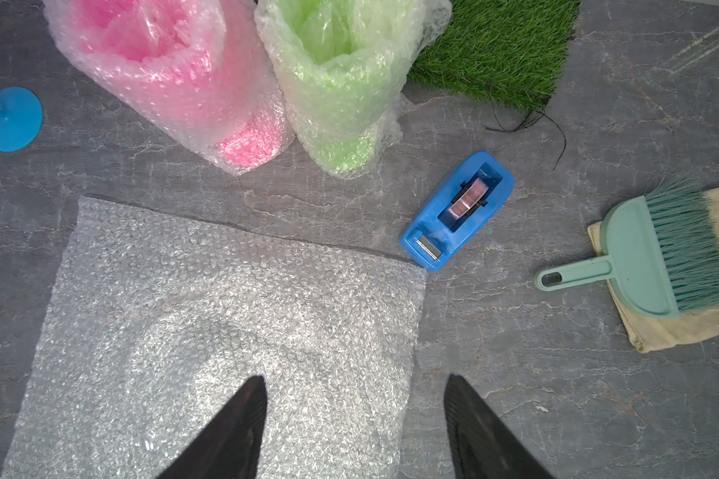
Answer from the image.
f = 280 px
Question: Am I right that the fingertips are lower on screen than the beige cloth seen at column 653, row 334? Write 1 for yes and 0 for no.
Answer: 1.

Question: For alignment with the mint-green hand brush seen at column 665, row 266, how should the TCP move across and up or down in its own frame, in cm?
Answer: It's 32.3 cm right and 7.1 cm down.

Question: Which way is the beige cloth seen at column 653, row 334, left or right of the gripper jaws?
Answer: From what I can see, right.

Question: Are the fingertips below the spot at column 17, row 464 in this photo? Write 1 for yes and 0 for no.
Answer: 0.

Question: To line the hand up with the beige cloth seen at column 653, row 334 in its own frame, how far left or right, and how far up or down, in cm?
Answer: Go 30.9 cm right and 12.9 cm down.

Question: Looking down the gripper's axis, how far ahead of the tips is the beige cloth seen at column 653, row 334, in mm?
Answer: 157 mm more.

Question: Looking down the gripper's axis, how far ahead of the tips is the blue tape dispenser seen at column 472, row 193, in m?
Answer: Approx. 0.189 m.

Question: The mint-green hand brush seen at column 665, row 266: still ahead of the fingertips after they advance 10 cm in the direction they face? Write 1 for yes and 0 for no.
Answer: 1

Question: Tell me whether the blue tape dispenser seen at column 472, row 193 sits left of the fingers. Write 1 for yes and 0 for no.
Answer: 0

